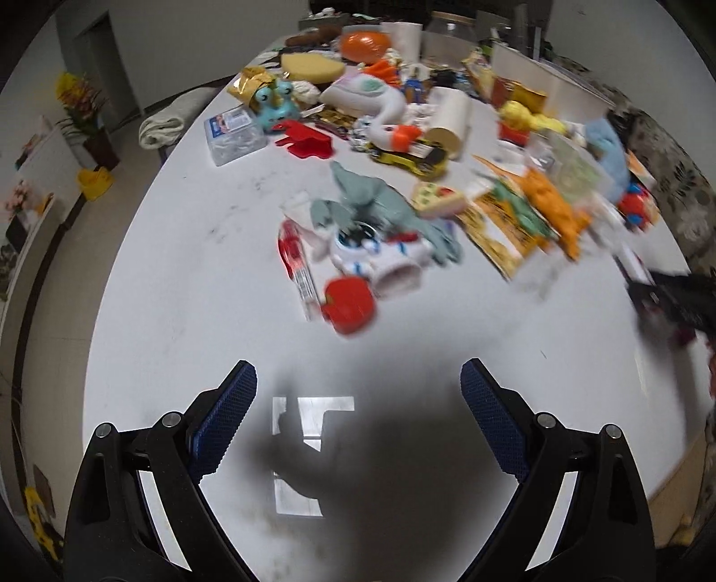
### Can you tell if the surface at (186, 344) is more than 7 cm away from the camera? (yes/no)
yes

